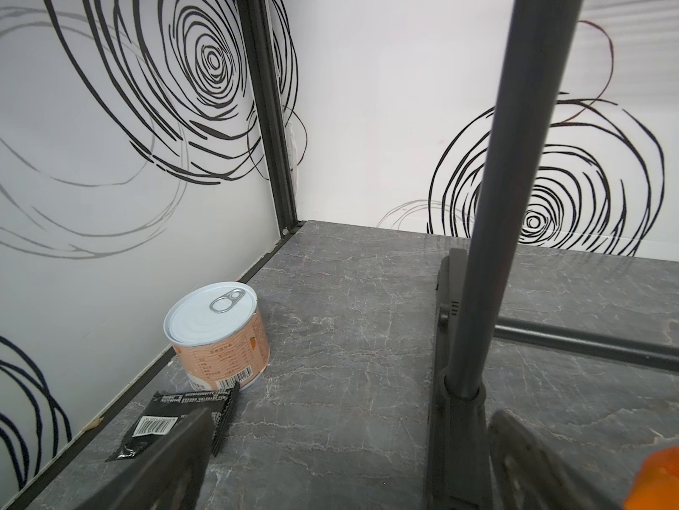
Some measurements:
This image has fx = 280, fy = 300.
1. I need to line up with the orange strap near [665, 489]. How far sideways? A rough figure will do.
Right: 14 centimetres.
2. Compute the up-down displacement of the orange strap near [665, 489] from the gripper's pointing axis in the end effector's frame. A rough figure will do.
Down: 6 centimetres.
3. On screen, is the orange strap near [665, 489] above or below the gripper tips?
Below.
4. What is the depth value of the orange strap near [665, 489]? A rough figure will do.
Around 13 centimetres.
